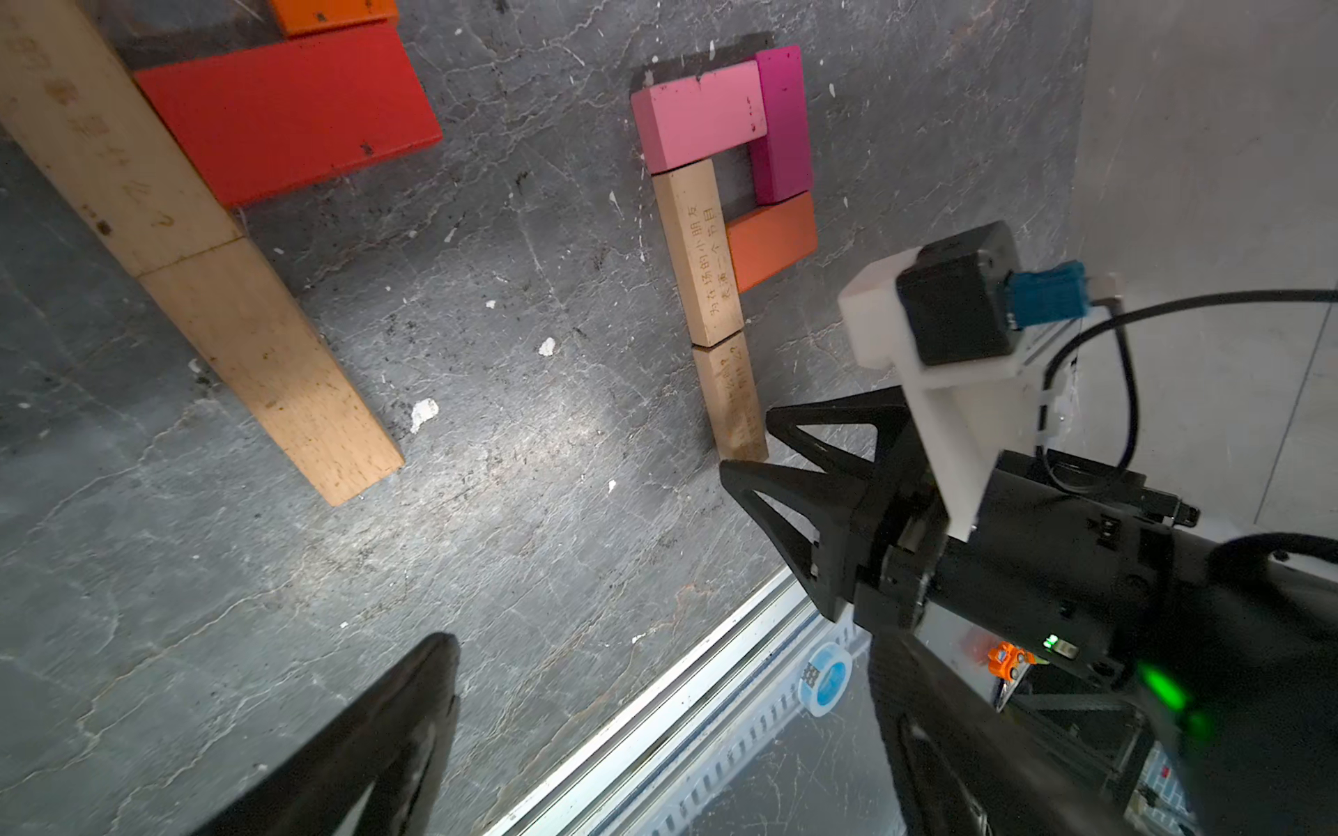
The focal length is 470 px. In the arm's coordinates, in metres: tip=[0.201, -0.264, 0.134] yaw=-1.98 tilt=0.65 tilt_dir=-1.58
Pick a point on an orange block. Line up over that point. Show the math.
Orange block: at (773, 236)
Spot straight below the gripper: (496, 472)
Gap right in the picture ≈ 0.138 m
Gap up in the picture ≈ 0.092 m
Picture right, in the arm's axes = (cos(yaw), sin(yaw)) = (cos(-1.98), sin(-1.98)) = (-0.398, -0.917)
Picture up, in the arm's axes = (-sin(yaw), cos(yaw)) = (0.917, -0.398)
Move = gap right · picture right + gap up · picture up = 0.138 · (-0.398, -0.917) + 0.092 · (0.917, -0.398) = (0.029, -0.163) m
New position = tip + move = (0.201, -0.264) + (0.029, -0.163) = (0.230, -0.427) m
Length of the move = √(0.029² + (-0.163)²) = 0.166 m
Already lined up (within 0.02 m)? 0.166 ≥ 0.02, so no
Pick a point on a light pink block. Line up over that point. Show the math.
Light pink block: at (699, 117)
Spot straight below the gripper: (496, 472)
Gap right in the picture ≈ 0.088 m
Gap up in the picture ≈ 0.134 m
Picture right, in the arm's axes = (cos(yaw), sin(yaw)) = (cos(-1.98), sin(-1.98)) = (-0.398, -0.917)
Picture up, in the arm's axes = (-sin(yaw), cos(yaw)) = (0.917, -0.398)
Move = gap right · picture right + gap up · picture up = 0.088 · (-0.398, -0.917) + 0.134 · (0.917, -0.398) = (0.088, -0.134) m
New position = tip + move = (0.201, -0.264) + (0.088, -0.134) = (0.289, -0.398) m
Length of the move = √(0.088² + (-0.134)²) = 0.160 m
Already lined up (within 0.02 m)? 0.160 ≥ 0.02, so no
